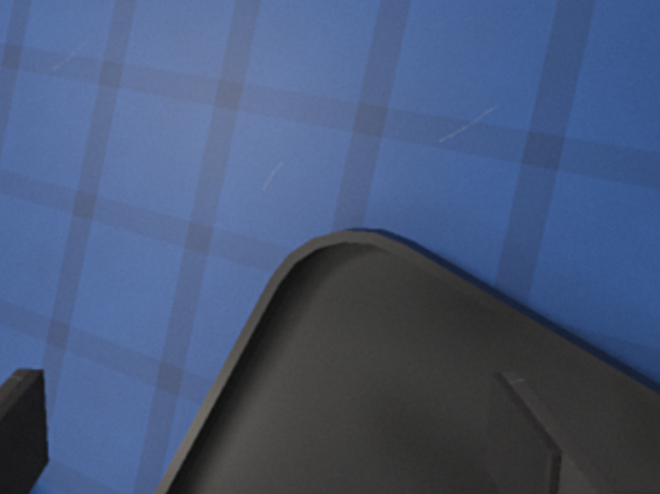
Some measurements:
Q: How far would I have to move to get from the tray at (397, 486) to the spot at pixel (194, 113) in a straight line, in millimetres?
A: 153
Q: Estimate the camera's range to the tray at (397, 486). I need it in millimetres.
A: 200
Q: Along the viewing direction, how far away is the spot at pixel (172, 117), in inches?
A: 8.5
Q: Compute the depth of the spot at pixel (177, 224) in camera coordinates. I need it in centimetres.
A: 21.8
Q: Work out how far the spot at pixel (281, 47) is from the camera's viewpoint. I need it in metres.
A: 0.200
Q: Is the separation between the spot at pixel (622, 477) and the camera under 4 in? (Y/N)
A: N
